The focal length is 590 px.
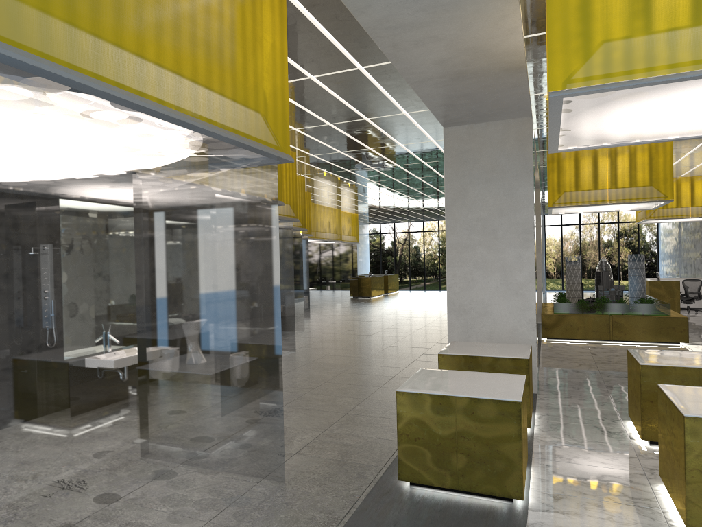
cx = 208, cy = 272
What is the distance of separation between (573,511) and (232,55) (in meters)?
5.83

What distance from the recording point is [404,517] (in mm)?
6028

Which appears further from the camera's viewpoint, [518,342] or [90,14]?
[518,342]

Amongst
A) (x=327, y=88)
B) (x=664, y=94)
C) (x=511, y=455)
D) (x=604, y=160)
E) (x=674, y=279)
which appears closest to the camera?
(x=664, y=94)

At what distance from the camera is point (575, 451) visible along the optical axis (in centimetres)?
796

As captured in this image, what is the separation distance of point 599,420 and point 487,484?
14.7ft

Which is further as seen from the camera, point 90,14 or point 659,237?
point 659,237

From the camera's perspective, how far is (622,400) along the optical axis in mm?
10676

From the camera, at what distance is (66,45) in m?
3.77

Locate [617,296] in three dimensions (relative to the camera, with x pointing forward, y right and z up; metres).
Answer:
(19.05, 13.30, -0.77)

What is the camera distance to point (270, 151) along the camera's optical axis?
6447 mm

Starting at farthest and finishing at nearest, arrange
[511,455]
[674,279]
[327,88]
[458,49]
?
[674,279] > [327,88] > [458,49] > [511,455]

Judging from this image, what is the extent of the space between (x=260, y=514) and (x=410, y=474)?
1856 mm

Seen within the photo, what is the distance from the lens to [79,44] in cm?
388

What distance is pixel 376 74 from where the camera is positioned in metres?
10.2

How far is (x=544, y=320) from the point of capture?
18413 mm

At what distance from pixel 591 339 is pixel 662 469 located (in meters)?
13.0

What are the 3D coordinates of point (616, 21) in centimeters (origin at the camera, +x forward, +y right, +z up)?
(515, 360, 220)

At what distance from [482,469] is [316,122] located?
30.3ft

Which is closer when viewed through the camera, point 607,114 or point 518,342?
point 607,114

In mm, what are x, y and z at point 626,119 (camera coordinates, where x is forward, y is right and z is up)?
(6489, 4643, 1692)

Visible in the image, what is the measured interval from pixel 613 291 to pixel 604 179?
4220 millimetres

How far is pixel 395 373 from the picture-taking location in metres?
13.7
